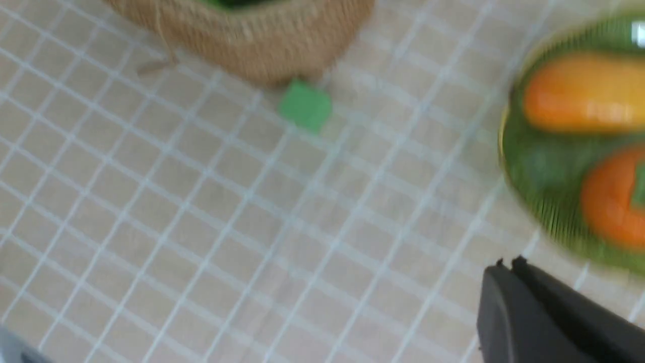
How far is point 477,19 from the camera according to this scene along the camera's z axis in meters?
0.430

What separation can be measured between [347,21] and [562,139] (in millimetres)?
212

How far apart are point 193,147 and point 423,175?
8.75 inches

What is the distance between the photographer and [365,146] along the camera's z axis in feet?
1.389

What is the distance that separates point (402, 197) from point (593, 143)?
0.167m

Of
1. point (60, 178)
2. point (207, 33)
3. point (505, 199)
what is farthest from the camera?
point (60, 178)

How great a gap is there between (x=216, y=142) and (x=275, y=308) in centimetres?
16.8

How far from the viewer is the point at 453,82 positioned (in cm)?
42.2

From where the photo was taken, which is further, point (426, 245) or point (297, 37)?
point (426, 245)

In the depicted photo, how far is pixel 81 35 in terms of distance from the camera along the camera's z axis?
1.594ft

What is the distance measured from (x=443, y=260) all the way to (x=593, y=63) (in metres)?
0.196

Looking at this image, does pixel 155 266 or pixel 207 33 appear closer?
pixel 207 33

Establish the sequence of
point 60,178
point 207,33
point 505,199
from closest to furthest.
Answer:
point 207,33, point 505,199, point 60,178

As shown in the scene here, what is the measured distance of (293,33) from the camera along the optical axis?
34.0 cm

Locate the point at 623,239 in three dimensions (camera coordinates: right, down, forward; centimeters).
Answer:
(20.8, 3.6, 32.7)

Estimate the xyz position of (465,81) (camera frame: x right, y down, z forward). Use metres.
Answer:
(0.123, -0.099, 0.421)

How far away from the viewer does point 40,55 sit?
489 mm

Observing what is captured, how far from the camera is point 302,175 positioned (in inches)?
16.83

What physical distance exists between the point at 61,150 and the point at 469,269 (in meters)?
0.415

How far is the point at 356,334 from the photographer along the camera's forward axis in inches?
15.76

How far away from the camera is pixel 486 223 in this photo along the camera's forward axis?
398 millimetres

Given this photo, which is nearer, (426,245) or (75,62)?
(426,245)

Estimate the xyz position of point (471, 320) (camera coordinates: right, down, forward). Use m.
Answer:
(0.118, 0.111, 0.388)
